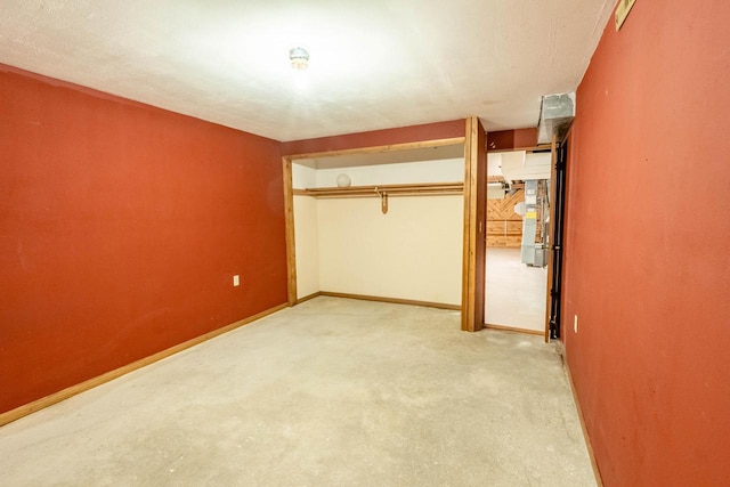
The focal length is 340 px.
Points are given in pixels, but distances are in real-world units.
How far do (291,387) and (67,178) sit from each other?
2.20 metres

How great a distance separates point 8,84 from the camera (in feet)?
6.94

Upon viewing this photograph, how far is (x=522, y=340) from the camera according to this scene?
336 cm

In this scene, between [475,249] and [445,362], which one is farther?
[475,249]

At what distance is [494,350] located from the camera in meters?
3.10

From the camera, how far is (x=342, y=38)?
6.09ft

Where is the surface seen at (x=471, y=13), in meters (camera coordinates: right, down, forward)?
(0.52, -1.12, 1.64)

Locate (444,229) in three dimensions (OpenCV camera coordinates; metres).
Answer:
(1.07, -0.18, 4.54)

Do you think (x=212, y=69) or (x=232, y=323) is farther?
(x=232, y=323)

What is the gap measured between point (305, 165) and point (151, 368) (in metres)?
3.22

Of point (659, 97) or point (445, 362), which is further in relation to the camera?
point (445, 362)

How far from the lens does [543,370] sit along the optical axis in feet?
8.87

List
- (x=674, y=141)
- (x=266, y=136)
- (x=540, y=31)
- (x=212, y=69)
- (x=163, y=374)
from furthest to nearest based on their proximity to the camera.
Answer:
(x=266, y=136) → (x=163, y=374) → (x=212, y=69) → (x=540, y=31) → (x=674, y=141)

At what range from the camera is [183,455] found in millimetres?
1794

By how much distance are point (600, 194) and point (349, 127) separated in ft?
8.57

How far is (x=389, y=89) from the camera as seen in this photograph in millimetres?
2600

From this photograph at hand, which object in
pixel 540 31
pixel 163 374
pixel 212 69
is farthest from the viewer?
pixel 163 374

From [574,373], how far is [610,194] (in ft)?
4.64

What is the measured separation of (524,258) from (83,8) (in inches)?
342

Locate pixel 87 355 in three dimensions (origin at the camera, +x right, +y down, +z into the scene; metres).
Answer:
(-2.08, 0.84, 2.53)

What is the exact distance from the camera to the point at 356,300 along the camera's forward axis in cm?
504

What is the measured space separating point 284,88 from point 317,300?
3211 mm

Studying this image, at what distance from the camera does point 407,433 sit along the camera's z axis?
1.94 m
